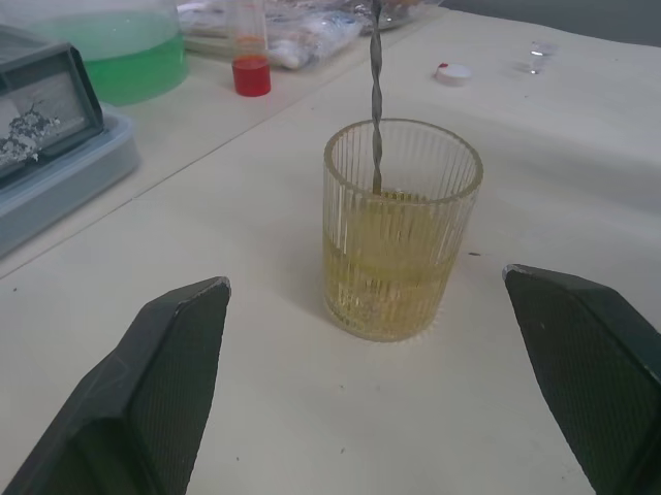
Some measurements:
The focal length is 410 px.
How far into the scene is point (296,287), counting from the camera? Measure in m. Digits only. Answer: 0.238
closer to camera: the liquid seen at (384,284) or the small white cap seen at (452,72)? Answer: liquid
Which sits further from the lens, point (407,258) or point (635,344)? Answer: point (407,258)
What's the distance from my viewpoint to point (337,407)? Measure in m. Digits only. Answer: 0.185
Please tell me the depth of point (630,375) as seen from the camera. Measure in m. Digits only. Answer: 0.060
